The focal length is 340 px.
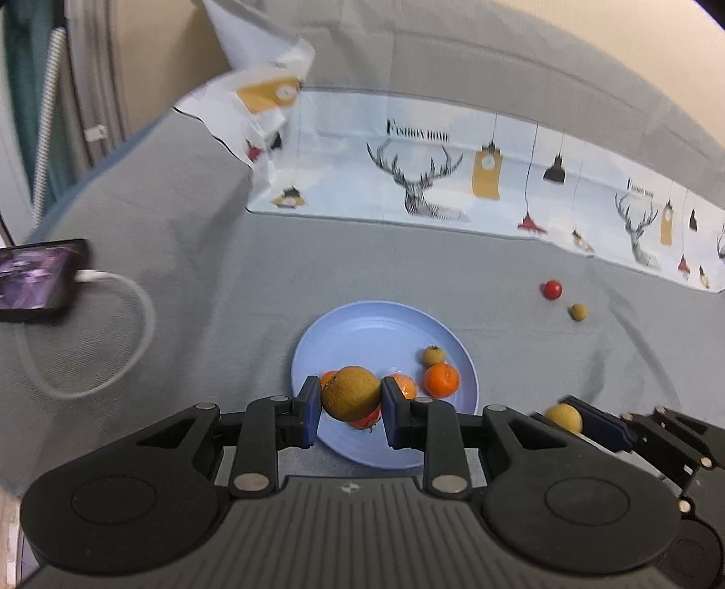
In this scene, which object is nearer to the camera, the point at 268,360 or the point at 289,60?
the point at 268,360

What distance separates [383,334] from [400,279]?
10.8 cm

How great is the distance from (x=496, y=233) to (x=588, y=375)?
11.95 inches

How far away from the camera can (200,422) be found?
0.269 feet

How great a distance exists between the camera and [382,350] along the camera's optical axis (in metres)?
0.37

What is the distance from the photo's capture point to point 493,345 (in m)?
0.40

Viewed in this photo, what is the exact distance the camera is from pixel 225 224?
0.41 m

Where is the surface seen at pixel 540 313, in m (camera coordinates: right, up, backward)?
(0.281, -0.017, -0.453)

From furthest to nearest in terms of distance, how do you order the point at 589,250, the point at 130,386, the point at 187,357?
the point at 589,250, the point at 187,357, the point at 130,386

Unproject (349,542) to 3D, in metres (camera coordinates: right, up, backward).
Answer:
(-0.001, -0.039, -0.045)

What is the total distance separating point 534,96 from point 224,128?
1.891 ft

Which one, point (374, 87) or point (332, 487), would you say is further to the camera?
point (374, 87)

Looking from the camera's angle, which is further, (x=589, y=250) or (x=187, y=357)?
(x=589, y=250)

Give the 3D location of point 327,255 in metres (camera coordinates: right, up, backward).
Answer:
(-0.038, 0.067, -0.476)

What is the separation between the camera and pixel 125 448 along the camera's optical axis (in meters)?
0.06

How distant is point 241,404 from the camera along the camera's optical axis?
1.018 feet

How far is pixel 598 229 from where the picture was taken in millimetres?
630

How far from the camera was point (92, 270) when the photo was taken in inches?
7.61

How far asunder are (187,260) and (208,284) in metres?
0.06

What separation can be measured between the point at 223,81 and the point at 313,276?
35.1 cm

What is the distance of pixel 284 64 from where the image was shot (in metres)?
0.45

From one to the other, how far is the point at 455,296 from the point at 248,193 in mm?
341

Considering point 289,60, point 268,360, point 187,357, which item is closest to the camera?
point 187,357
